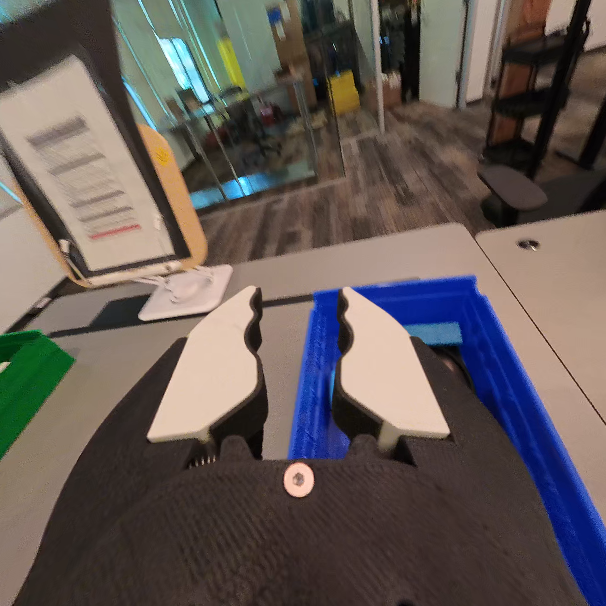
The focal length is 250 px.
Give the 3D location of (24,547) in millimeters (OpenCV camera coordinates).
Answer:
(-370, 325, 338)

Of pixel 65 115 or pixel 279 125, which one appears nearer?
pixel 65 115

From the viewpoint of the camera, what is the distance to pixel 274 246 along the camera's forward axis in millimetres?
2129

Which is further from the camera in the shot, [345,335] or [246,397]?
[345,335]

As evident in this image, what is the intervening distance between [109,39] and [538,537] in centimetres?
63.2

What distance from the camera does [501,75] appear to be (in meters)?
1.726

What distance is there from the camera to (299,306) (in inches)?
20.22

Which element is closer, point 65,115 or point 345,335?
point 345,335

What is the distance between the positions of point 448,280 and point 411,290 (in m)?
0.045

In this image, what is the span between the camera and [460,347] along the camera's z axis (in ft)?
1.170

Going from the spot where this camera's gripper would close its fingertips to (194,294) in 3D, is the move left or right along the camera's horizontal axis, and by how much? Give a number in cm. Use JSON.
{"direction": "left", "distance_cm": 26.8}

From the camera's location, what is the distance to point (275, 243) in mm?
2149

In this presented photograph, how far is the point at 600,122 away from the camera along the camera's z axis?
1526mm

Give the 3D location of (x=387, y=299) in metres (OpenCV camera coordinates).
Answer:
(0.120, -0.005, 0.362)

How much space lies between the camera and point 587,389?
0.313 meters

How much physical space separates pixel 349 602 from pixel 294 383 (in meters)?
0.373

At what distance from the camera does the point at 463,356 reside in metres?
0.348

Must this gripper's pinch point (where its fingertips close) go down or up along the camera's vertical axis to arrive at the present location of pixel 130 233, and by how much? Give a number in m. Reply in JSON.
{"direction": "up", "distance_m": 0.123}

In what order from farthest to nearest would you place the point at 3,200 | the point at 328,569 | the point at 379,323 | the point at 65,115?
the point at 3,200, the point at 65,115, the point at 379,323, the point at 328,569

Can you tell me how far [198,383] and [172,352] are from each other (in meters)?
0.019

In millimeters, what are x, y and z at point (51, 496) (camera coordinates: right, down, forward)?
(-374, 287, 378)

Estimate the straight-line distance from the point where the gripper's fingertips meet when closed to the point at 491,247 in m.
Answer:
0.546

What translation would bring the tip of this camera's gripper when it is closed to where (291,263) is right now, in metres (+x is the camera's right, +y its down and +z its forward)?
(-0.028, -0.090, 0.478)

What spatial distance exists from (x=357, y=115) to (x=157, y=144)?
5.022 metres

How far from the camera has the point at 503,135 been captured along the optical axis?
2047 millimetres

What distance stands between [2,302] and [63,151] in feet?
9.947

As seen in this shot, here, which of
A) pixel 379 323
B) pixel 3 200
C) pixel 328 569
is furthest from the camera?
pixel 3 200
